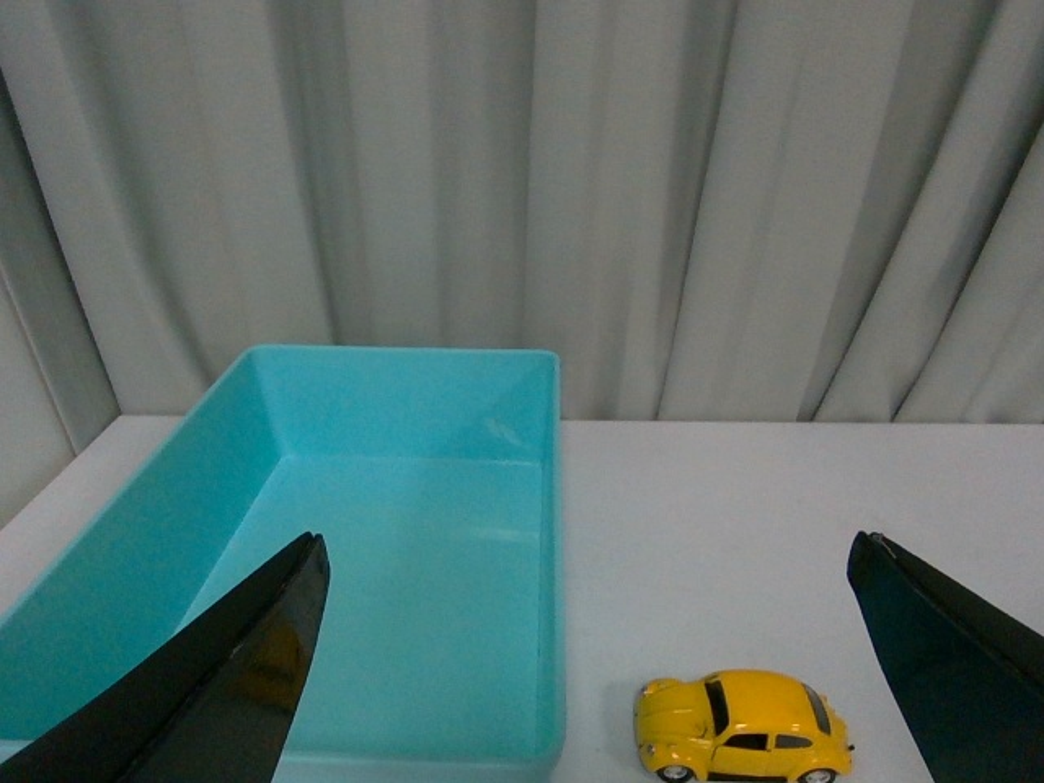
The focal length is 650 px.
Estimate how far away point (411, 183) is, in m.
0.477
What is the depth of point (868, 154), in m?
0.461
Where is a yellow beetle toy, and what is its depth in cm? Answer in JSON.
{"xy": [743, 728], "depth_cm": 30.5}
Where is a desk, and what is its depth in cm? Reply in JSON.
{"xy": [783, 508], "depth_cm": 51.0}
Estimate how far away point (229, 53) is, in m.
0.418
